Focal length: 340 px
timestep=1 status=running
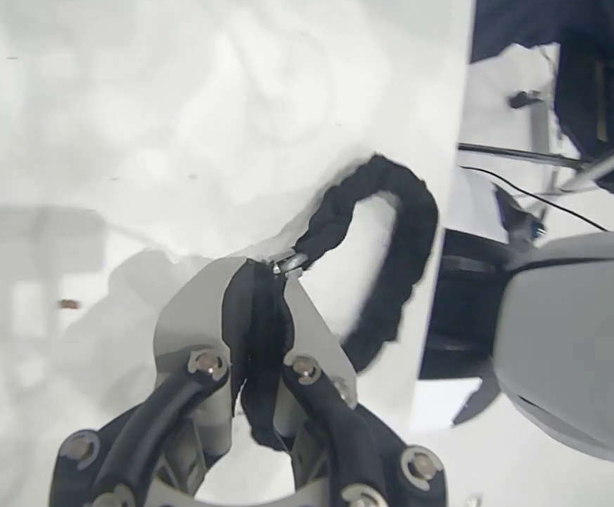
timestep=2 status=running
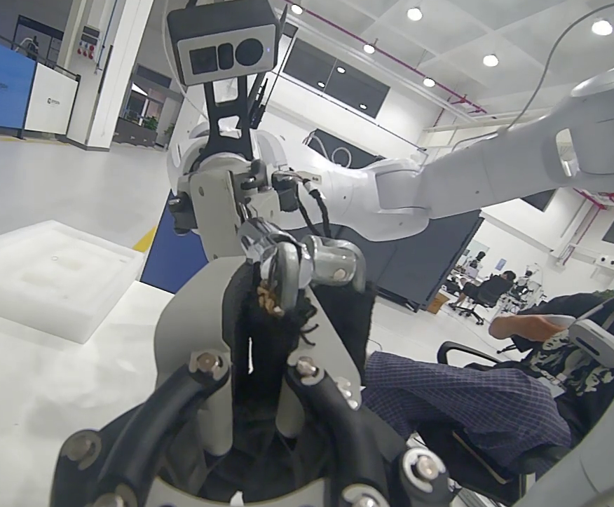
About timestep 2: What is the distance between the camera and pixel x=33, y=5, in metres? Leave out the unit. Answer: 4.600
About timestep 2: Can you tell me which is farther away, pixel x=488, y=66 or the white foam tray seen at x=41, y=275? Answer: pixel x=488, y=66
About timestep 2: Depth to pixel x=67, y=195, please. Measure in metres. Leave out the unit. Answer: 2.908
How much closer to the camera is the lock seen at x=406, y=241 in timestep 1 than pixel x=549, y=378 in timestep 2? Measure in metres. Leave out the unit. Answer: 0.764
